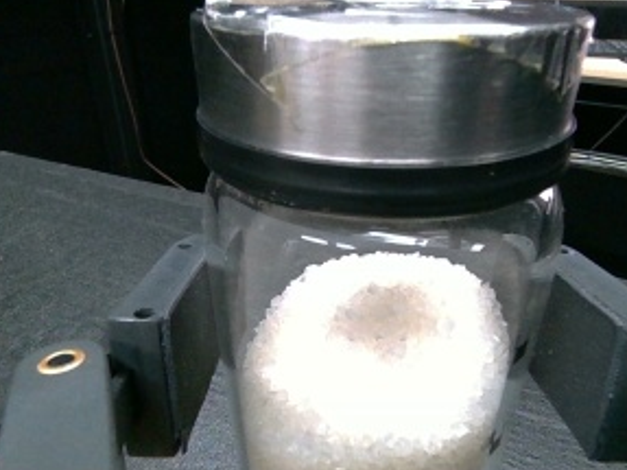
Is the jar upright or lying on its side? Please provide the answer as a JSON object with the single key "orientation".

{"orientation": "upright"}

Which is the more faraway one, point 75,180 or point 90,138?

point 90,138

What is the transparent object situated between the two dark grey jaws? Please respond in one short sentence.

It is a glass jar containing a white, granular substance.

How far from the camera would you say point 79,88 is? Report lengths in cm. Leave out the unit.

116.7

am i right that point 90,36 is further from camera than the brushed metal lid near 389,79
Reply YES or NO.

YES

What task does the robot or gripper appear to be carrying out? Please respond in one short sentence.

The gripper appears to be grasping or positioning itself around a glass jar.

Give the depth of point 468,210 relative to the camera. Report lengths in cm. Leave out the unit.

6.1

